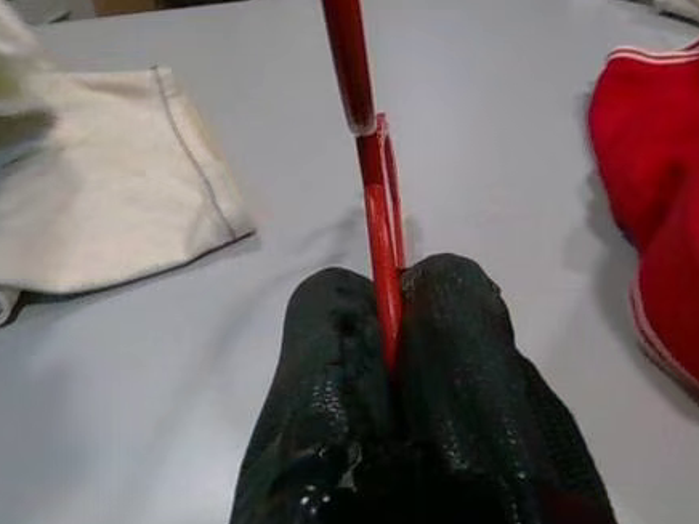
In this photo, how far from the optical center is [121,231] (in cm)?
25.6

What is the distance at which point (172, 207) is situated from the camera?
0.271 m

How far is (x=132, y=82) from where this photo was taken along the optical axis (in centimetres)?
35.6

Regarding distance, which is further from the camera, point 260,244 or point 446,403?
point 260,244

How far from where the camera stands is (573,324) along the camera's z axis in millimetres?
213

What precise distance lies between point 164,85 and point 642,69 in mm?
258

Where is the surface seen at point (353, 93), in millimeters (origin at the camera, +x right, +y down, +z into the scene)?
(0, -21, 80)

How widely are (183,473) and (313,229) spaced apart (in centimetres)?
11.7

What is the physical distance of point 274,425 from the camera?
6.5cm

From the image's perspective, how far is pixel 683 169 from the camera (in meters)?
0.243

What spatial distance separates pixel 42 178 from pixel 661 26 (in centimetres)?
44.9

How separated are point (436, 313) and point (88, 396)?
148 millimetres

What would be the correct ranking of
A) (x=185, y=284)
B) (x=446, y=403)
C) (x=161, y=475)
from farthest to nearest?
(x=185, y=284), (x=161, y=475), (x=446, y=403)

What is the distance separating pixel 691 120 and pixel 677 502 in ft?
0.605

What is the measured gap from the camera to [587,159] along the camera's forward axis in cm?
31.3

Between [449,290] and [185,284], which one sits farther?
[185,284]

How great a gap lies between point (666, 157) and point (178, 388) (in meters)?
0.205

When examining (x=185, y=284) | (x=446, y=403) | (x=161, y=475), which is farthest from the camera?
(x=185, y=284)

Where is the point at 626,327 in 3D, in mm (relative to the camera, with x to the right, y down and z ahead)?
(90, 21, 211)

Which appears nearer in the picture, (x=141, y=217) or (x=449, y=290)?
(x=449, y=290)

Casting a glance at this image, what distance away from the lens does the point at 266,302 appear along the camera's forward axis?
0.740ft

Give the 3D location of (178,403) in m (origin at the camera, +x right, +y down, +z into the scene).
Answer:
(-0.050, 0.041, 0.189)

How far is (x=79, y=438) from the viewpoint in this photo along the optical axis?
0.179 m
